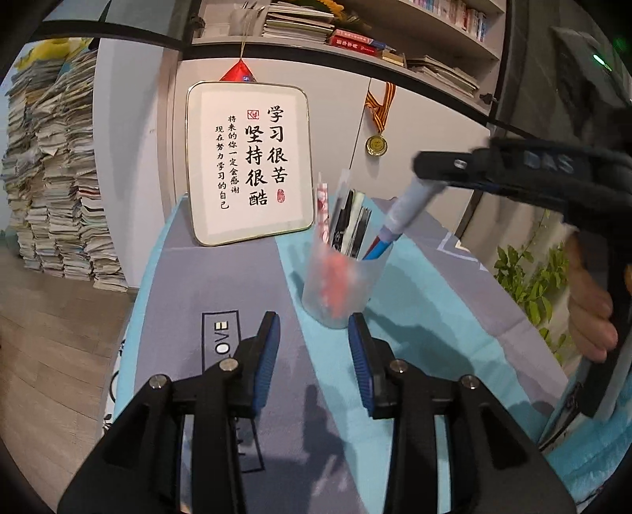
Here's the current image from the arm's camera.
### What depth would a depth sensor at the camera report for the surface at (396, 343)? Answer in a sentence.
I'd say 24 cm.

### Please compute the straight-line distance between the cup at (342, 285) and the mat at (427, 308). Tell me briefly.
Straight line: 16 cm.

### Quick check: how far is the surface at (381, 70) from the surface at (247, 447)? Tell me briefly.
Somewhere around 81 cm.

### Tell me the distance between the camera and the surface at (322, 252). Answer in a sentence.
That's 21 cm.

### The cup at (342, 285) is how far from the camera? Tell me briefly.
Around 21 cm.

